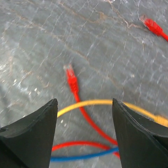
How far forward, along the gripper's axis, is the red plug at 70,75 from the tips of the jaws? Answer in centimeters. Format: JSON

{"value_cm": 6.8}

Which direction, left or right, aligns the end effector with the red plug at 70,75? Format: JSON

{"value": "left"}

